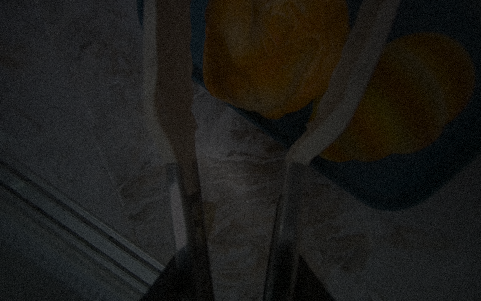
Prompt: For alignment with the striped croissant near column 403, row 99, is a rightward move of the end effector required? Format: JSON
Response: {"answer": true}

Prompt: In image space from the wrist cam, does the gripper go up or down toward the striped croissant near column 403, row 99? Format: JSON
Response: {"answer": "up"}

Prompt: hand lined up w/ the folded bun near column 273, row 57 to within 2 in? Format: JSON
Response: {"answer": false}

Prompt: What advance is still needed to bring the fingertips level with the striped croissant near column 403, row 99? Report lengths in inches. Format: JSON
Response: {"answer_in": 0.9}

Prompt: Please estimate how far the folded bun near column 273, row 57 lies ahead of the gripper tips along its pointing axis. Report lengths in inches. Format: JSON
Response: {"answer_in": 1.5}

